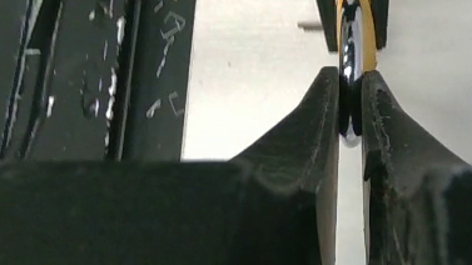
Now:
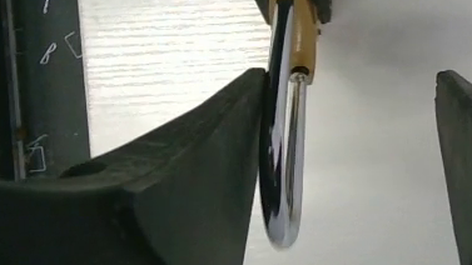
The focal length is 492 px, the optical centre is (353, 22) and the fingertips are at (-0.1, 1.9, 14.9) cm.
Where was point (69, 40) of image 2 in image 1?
[172, 99]
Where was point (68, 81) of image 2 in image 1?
[165, 134]
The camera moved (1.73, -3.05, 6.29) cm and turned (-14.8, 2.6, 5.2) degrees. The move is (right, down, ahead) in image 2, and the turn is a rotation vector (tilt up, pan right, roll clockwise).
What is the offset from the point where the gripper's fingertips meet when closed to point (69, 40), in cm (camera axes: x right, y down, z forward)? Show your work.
In image 1: (172, 99)
Lens distortion: small
With the camera's turn undone = (172, 99) rotated by (14.8, -2.6, -5.2) degrees = (150, -11)
Shift in x = 150 - 69 = 81 px
Pixels from centre = 150 - 353 = -203 px
Depth = (focal length * move right - pixels from centre * move ahead) / shift = (492 * 1.73 - (-203) * 6.29) / 81 = (851.16 - (-1276.87)) / 81 = 2128.03 / 81 = 26.3 cm
Right of the camera ≈ -15.4 cm
Down from the camera ≈ 1.0 cm
Offset = (right, down, depth) - fingertips = (-15.4, 1.0, 26.3) - (-0.1, 1.9, 14.9) = (-15.3, -0.9, 11.4) cm
Is that point where the fingertips would close? no
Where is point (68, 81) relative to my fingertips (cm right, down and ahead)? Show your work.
In image 1: (165, 134)
Lens distortion: small
With the camera's turn undone = (165, 134) rotated by (14.8, -2.6, -5.2) degrees = (150, 23)
Shift in x = 150 - 68 = 82 px
Pixels from centre = 150 - 353 = -203 px
Depth = (focal length * move right - pixels from centre * move ahead) / shift = (492 * 1.73 - (-203) * 6.29) / 82 = (851.16 - (-1276.87)) / 82 = 2128.03 / 82 = 26.0 cm
Right of the camera ≈ -15.3 cm
Down from the camera ≈ 3.2 cm
Offset = (right, down, depth) - fingertips = (-15.3, 3.2, 26.0) - (-0.1, 1.9, 14.9) = (-15.2, 1.3, 11.1) cm
Is that point where the fingertips would close? no
